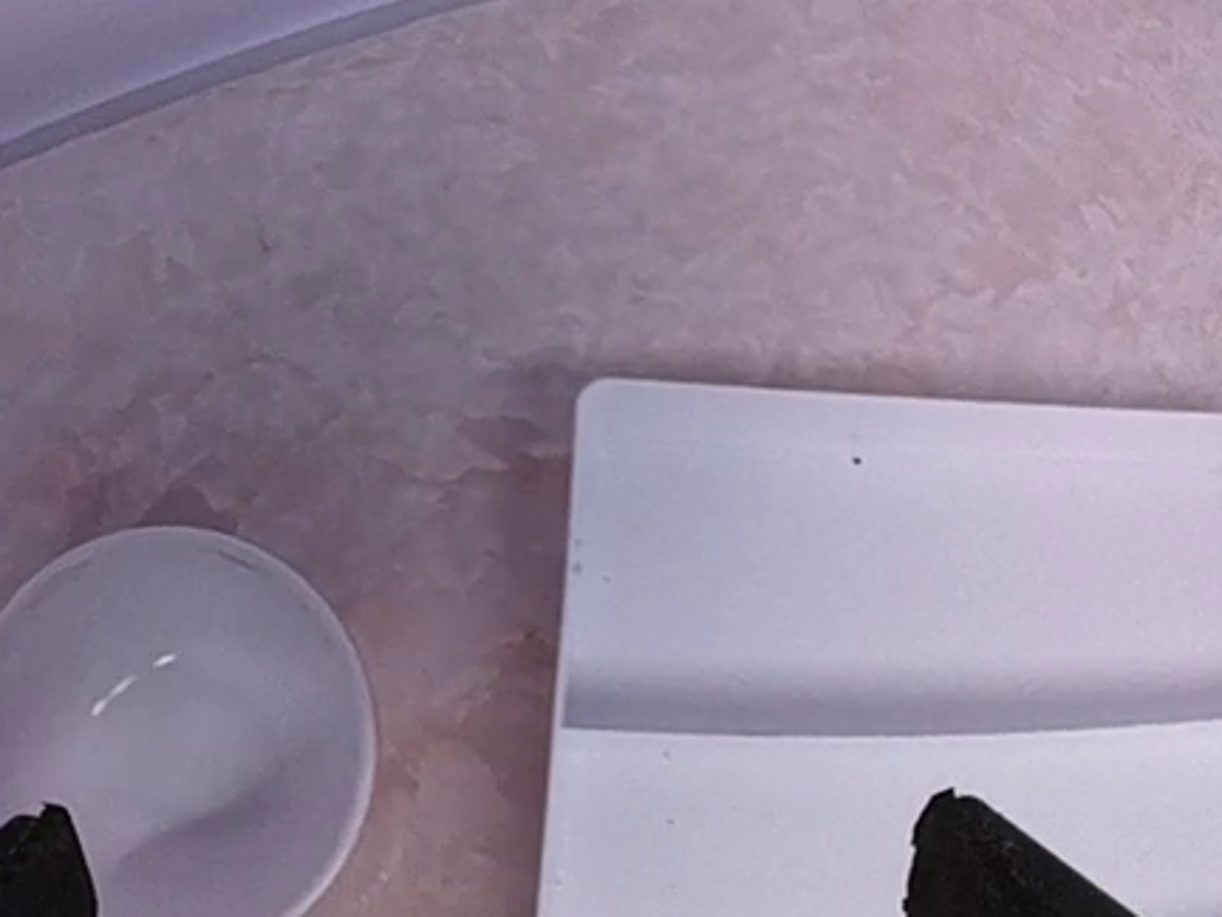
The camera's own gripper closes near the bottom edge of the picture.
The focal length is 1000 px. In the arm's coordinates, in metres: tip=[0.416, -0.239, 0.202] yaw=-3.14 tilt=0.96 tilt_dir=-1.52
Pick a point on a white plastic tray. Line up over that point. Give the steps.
White plastic tray: pixel (847, 607)
Going straight down, the gripper lands at: (536, 881)
Error right in the image ≈ 0.099 m
Error up in the image ≈ 0.078 m
Image right, in the arm's axes = (cos(yaw), sin(yaw)) = (cos(-3.14), sin(-3.14)) = (-1.000, -0.002)
Image up, in the arm's axes = (-sin(yaw), cos(yaw)) = (0.002, -1.000)
Move = error right * image right + error up * image up = 0.099 * (-1.000, -0.002) + 0.078 * (0.002, -1.000) = (-0.099, -0.078) m
Target = tip + move = (0.416, -0.239) + (-0.099, -0.078) = (0.317, -0.317) m
Length of the move = sqrt((-0.099)^2 + (-0.078)^2) = 0.126 m
Lined up before moving (within 0.02 m)? 0.126 >= 0.02, so no
